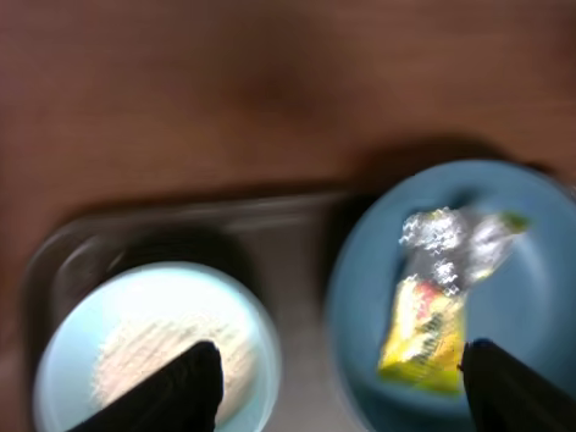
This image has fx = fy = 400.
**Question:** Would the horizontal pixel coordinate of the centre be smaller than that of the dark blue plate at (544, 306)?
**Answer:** Yes.

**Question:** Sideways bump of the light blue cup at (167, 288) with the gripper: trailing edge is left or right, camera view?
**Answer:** Right.

